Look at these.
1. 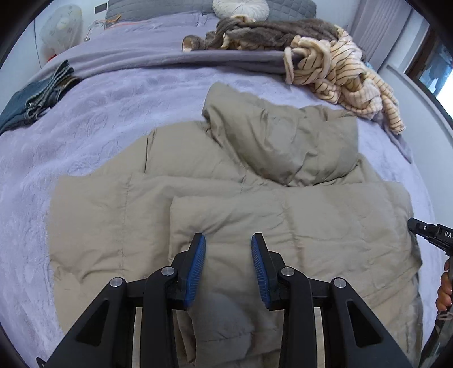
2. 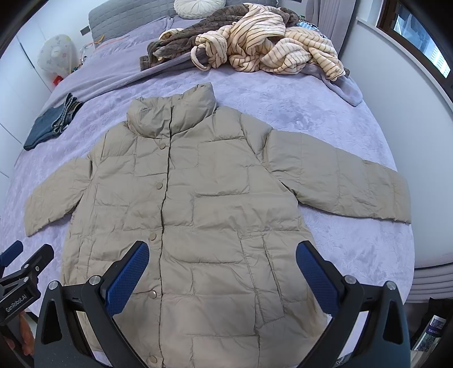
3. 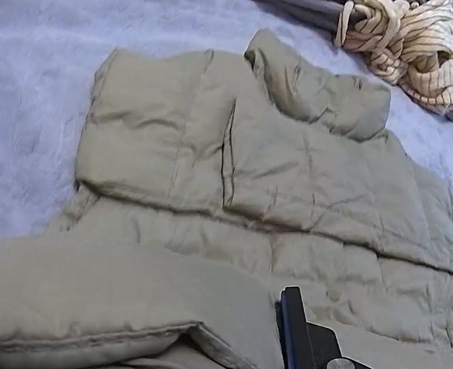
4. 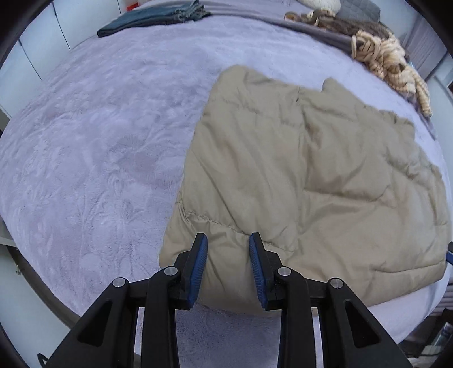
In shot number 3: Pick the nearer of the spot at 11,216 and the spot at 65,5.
spot at 11,216

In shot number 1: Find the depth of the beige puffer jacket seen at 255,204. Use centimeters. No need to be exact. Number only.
14

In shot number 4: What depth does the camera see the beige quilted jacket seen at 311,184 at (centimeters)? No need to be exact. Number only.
16

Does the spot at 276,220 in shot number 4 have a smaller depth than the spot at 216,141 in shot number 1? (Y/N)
Y

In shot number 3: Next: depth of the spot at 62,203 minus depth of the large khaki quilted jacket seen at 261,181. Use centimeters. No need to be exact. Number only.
-7

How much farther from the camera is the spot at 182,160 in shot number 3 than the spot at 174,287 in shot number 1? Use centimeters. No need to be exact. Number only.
27

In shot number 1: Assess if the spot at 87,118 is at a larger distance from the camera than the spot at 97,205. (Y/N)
Y

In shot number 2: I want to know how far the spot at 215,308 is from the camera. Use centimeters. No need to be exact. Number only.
22

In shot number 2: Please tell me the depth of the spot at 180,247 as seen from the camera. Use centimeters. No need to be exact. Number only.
27

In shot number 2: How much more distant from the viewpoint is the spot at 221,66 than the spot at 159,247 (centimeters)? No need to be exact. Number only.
25

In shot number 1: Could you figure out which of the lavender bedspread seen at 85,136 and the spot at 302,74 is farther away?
spot at 302,74

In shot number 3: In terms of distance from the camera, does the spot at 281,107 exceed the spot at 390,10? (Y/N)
N

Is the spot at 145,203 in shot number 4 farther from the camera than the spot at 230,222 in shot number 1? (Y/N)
Y

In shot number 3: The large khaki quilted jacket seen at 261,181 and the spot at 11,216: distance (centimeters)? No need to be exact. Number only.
24

